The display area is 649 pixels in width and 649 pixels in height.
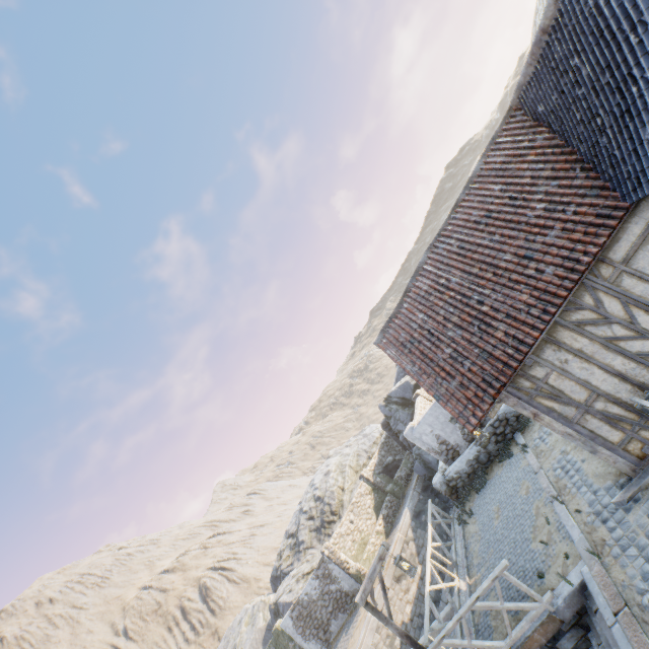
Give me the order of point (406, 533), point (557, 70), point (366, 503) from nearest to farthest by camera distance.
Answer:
1. point (557, 70)
2. point (406, 533)
3. point (366, 503)

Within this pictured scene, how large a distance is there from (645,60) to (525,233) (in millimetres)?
3396

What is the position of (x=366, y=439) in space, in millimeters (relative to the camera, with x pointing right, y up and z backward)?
(4519, -12359, -34844)

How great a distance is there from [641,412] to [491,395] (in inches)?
104

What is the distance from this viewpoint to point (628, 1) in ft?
14.6

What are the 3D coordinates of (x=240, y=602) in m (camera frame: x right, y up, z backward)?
(-11.48, -38.20, -44.53)

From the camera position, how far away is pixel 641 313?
6168 millimetres

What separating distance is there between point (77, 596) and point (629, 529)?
9395 cm

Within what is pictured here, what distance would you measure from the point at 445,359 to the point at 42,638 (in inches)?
3506

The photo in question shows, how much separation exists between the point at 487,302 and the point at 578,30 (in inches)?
198

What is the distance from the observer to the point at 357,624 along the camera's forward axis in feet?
56.0

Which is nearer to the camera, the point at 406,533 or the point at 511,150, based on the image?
the point at 511,150

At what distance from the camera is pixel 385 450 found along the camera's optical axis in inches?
1070

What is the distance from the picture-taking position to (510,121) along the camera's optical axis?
8.91 meters

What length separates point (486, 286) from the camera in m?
7.94

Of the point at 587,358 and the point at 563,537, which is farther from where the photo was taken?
the point at 563,537

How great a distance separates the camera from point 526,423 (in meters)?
11.9

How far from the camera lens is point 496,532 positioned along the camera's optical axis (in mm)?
9891

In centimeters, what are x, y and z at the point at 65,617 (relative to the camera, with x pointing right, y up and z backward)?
(-4746, -5359, -5944)

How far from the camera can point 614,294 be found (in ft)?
20.5

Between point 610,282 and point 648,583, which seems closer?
point 648,583

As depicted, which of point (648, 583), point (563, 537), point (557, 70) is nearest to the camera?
point (648, 583)

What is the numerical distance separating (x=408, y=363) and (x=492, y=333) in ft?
8.32
